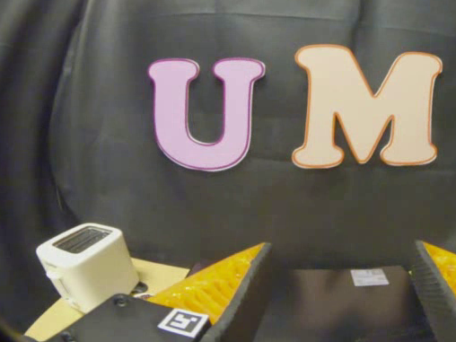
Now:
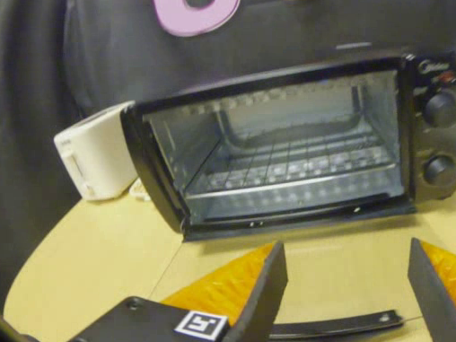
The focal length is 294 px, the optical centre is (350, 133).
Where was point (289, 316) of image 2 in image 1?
out of view
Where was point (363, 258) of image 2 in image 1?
out of view
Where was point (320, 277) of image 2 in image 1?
out of view
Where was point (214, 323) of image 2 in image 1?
on the gripper
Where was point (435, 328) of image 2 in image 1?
on the gripper
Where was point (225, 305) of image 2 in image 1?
on the gripper
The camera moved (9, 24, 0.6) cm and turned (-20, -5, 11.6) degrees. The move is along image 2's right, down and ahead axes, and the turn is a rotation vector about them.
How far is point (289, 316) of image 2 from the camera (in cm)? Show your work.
Match in image 1: out of view, so can't triangulate
Estimated depth ≈ 20.0 cm
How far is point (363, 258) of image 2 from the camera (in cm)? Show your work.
Match in image 1: out of view, so can't triangulate
Estimated depth ≈ 26.5 cm
